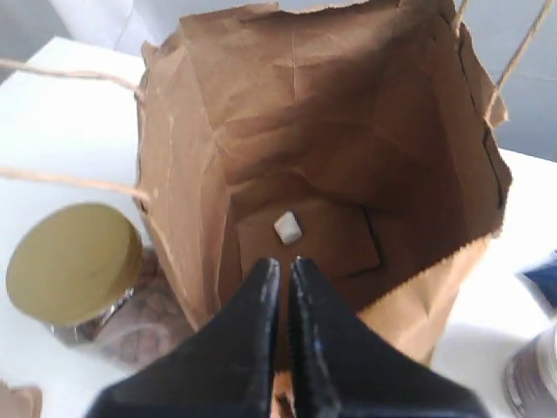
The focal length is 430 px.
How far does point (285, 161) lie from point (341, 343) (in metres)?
0.33

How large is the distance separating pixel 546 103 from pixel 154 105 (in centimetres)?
57.4

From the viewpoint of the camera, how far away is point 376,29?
0.902 feet

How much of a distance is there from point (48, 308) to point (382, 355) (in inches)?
11.00

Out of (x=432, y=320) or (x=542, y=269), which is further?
(x=542, y=269)

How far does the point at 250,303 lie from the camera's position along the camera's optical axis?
0.09 m

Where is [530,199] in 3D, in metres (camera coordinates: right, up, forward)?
(0.251, -0.008, 0.429)

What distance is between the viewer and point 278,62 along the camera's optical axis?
29.2 centimetres

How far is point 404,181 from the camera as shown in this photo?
0.37m

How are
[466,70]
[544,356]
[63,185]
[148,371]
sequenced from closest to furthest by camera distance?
[148,371] < [466,70] < [544,356] < [63,185]

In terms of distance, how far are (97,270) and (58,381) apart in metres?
0.20

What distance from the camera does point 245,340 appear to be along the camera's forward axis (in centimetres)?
7.3

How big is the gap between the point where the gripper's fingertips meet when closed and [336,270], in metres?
0.31

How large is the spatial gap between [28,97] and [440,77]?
63.5 centimetres

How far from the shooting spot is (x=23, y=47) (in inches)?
45.61

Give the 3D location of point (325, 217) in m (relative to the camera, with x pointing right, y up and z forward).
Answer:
(0.051, -0.027, 0.453)

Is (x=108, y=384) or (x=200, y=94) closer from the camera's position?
(x=200, y=94)

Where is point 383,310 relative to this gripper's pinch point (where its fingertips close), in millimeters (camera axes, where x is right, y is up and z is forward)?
(39, -12, 47)

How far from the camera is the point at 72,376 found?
417 millimetres

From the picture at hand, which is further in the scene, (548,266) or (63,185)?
(63,185)

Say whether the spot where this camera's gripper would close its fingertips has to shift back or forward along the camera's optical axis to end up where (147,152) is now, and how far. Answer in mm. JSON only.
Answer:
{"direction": "forward", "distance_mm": 87}

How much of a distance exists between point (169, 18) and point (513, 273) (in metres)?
0.76

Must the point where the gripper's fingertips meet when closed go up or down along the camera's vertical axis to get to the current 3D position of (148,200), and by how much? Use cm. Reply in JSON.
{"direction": "up", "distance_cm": 3.0}

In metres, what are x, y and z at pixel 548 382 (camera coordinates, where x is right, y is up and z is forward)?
(0.173, -0.122, 0.276)

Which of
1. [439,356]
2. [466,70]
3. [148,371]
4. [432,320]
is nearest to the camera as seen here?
[148,371]

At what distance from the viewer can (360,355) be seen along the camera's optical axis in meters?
0.07

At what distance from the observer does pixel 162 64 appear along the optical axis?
0.804ft
